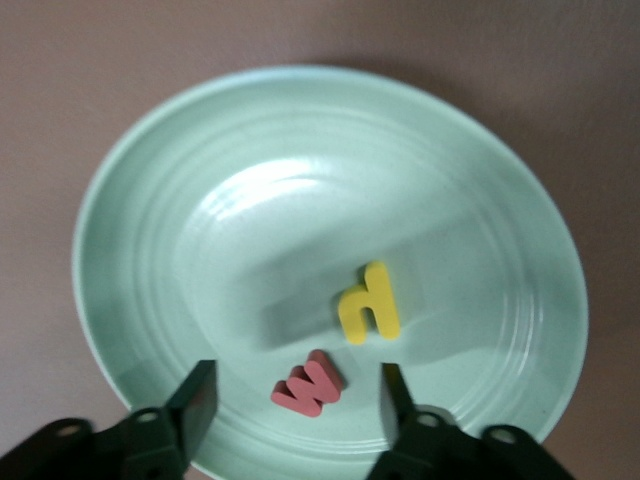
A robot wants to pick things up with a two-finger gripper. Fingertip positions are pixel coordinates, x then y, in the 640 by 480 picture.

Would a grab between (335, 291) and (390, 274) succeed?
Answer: No

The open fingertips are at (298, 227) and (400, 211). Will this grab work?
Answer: No

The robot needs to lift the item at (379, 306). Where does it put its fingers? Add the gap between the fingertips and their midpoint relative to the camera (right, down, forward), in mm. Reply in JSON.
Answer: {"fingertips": [[316, 305], [425, 296]], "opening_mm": 46, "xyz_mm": [19, 24, 162]}

